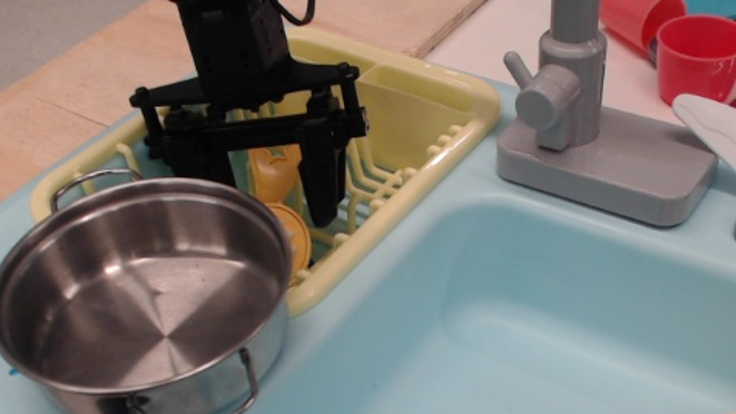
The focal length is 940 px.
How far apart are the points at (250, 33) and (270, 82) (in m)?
0.024
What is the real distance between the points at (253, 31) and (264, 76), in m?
0.019
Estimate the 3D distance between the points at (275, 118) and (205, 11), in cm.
5.5
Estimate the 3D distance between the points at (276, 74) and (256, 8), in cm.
2.9
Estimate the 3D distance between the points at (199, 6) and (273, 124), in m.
0.057
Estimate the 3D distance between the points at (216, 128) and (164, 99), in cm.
2.5
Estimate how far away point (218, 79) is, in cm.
39.5
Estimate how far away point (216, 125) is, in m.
0.419
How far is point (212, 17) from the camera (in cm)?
38.0
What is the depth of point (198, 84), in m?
0.414
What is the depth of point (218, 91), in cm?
39.8
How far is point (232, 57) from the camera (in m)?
0.389
